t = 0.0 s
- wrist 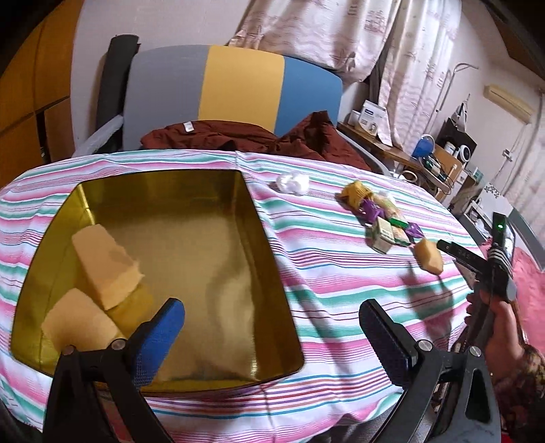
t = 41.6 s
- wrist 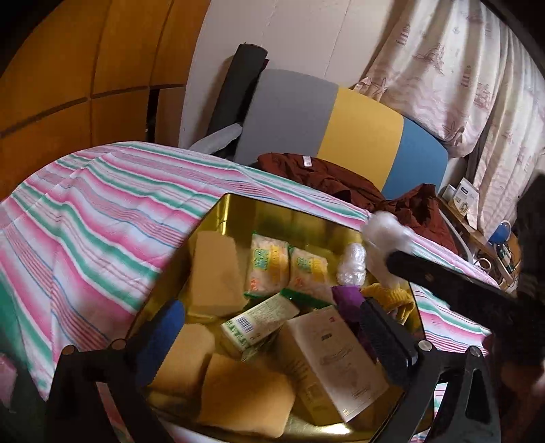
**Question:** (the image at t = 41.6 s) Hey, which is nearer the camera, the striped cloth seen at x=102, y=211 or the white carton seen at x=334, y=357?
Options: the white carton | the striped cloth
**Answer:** the white carton

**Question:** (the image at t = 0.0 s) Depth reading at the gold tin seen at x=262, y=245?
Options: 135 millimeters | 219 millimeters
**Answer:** 219 millimeters

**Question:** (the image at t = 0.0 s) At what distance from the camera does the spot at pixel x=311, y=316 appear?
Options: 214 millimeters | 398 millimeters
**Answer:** 214 millimeters

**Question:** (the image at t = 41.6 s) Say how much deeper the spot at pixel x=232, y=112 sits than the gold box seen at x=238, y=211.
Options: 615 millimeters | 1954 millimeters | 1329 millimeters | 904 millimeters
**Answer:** 615 millimeters

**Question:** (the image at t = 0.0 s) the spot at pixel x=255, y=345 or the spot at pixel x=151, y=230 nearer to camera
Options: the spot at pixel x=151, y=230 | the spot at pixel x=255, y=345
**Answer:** the spot at pixel x=255, y=345

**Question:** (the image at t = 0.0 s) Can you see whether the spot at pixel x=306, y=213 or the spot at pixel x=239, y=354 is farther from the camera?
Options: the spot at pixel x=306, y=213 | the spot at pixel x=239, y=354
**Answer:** the spot at pixel x=306, y=213

